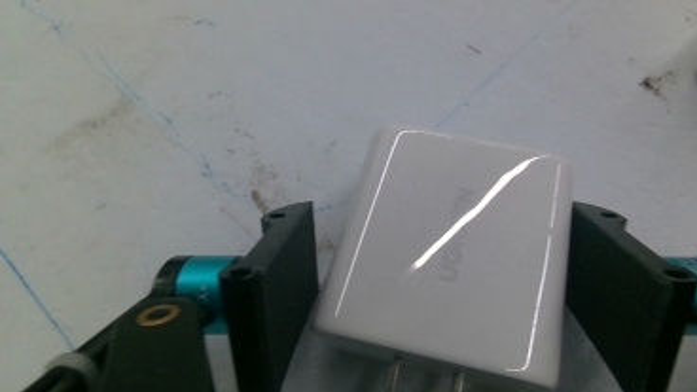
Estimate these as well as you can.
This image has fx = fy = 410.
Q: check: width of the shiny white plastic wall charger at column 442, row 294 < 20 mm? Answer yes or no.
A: No
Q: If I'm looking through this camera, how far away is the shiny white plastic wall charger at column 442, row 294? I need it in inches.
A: I'd estimate 3.2 in.
